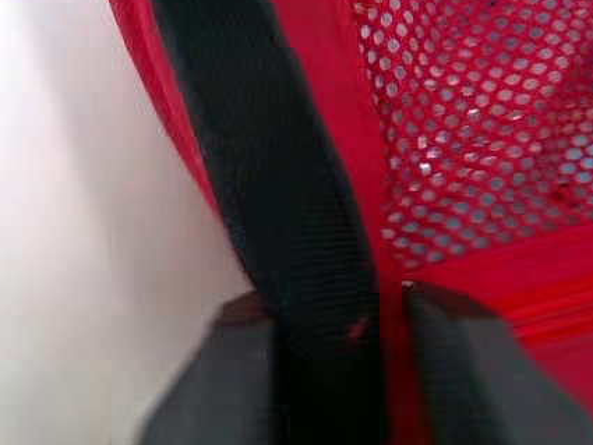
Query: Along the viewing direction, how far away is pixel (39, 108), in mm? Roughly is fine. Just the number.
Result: 123
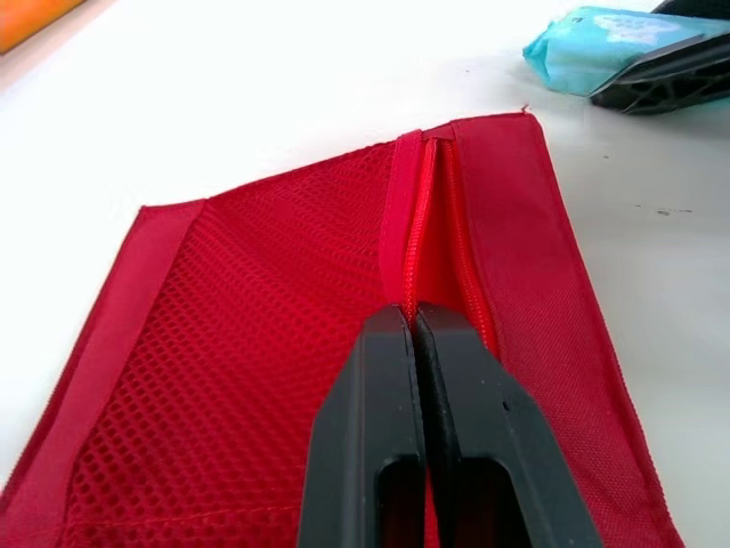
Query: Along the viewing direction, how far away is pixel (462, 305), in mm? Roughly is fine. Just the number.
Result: 117
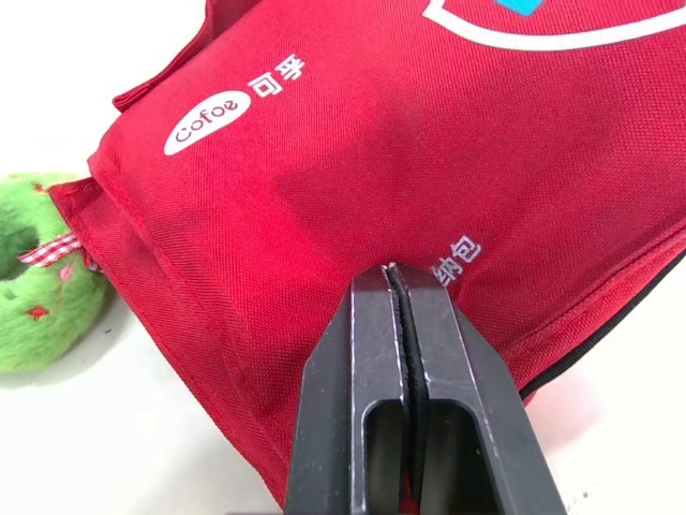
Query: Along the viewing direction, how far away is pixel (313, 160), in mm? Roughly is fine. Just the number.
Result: 114
